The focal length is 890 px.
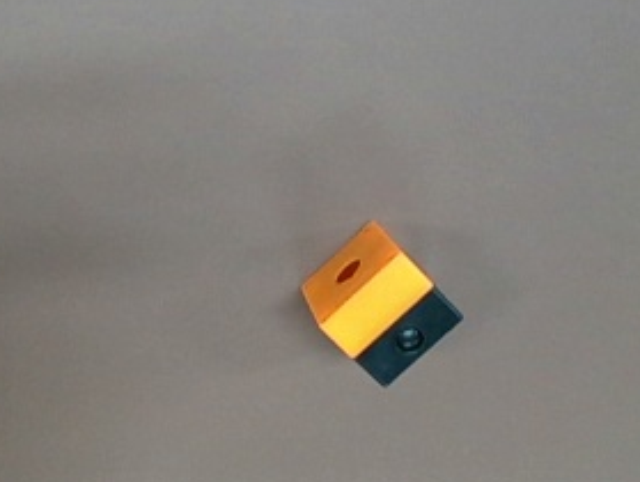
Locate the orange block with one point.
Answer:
(381, 304)

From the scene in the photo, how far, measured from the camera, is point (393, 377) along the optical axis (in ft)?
1.963

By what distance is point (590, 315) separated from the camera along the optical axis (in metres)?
0.697

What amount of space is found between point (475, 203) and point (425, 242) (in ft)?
0.147

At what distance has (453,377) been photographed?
691 millimetres

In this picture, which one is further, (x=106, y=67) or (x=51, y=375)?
(x=51, y=375)

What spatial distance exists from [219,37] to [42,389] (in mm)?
282

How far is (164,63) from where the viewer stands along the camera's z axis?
0.579m

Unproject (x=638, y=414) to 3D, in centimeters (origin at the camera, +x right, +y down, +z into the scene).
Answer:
(24.5, 13.4, 73.2)

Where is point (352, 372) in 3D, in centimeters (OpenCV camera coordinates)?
(2.2, 9.8, 67.4)

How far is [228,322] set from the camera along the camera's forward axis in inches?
25.31

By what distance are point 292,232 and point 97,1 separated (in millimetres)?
207

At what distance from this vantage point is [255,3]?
22.83 inches

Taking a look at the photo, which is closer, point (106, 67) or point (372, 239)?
point (106, 67)

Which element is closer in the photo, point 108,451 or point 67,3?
point 67,3

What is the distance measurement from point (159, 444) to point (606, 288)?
1.156ft

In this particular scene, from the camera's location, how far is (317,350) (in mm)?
663

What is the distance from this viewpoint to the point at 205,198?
612 mm
